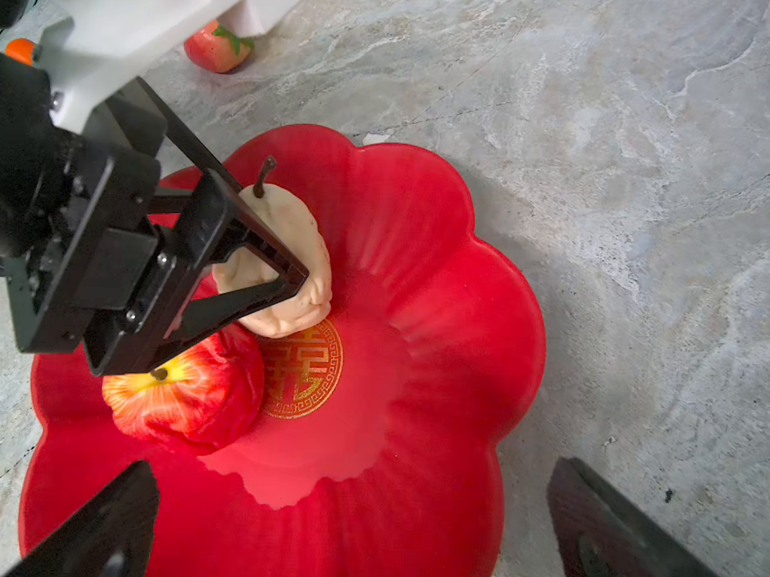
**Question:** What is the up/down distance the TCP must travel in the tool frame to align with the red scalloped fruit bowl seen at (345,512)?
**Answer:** 9.8 centimeters down

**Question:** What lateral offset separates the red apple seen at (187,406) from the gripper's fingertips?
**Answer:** 7.2 centimeters to the left

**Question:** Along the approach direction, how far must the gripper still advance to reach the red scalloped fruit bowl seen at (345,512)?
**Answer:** 5.6 centimeters

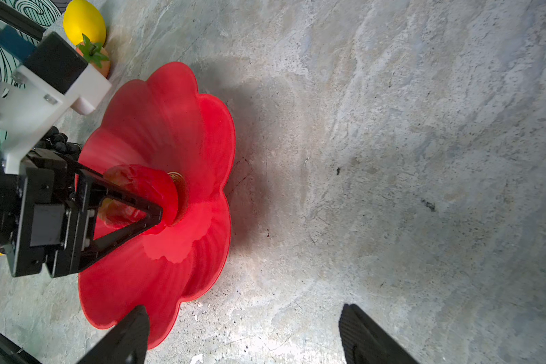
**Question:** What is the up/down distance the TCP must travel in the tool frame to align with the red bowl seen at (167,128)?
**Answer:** 2.3 centimeters up

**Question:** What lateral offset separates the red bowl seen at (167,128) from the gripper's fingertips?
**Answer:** 9.1 centimeters to the left

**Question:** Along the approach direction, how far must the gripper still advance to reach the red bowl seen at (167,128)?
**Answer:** 21.5 centimeters

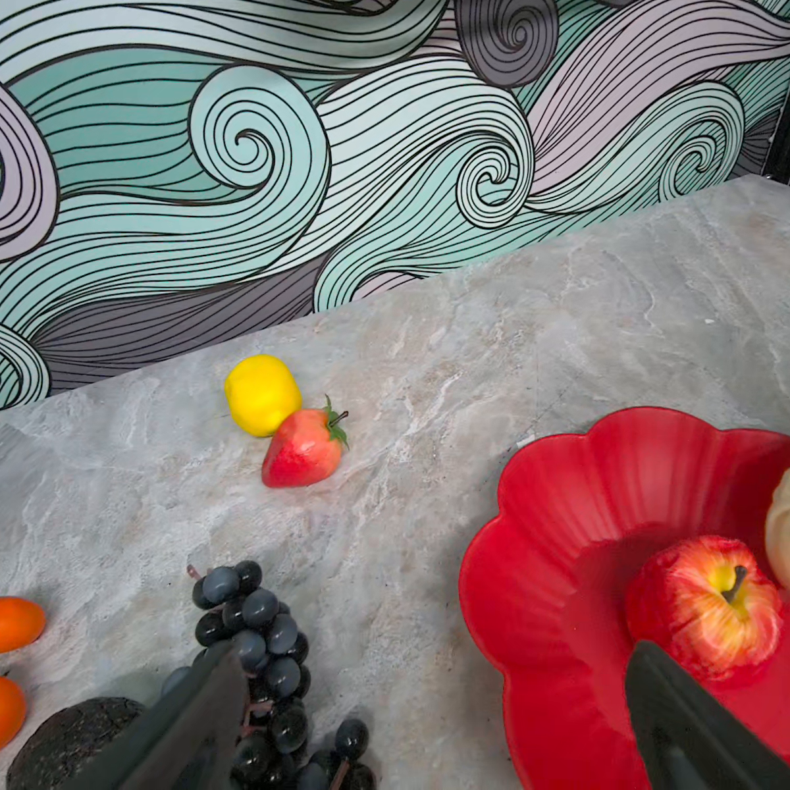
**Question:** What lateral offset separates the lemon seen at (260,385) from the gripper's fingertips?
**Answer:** 15.5 centimeters to the left

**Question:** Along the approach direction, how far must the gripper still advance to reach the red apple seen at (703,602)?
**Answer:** 8.7 centimeters

